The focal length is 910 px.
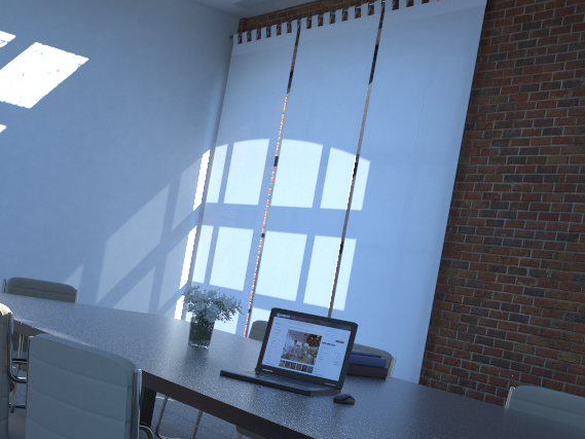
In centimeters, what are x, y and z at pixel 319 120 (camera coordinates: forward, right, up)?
(856, 25, 91)

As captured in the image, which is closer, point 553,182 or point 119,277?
point 553,182

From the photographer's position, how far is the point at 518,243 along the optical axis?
21.0 feet

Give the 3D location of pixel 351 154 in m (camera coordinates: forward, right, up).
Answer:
(8.07, 0.52, 0.56)

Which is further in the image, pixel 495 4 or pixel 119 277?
pixel 119 277

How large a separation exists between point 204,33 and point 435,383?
16.5ft

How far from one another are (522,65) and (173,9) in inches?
173

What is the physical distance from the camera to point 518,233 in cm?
642

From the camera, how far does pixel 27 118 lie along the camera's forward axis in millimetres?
8994

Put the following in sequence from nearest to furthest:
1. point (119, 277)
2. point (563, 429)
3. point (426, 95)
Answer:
point (563, 429) → point (426, 95) → point (119, 277)

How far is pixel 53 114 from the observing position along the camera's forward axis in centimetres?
914

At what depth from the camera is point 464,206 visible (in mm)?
6916

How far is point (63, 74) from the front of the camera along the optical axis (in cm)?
919

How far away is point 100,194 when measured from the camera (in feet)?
31.0

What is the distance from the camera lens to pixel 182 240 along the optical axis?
32.8 feet

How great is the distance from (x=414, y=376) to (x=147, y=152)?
4.20m

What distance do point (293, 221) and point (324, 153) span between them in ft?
2.32

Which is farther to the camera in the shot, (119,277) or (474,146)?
(119,277)

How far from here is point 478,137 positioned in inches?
273

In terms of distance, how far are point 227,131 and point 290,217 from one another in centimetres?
171

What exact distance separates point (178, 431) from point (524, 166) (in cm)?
316

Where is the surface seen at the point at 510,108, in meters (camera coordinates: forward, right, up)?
(6.73, 1.60, 0.81)

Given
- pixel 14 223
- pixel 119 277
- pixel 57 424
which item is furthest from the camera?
pixel 119 277
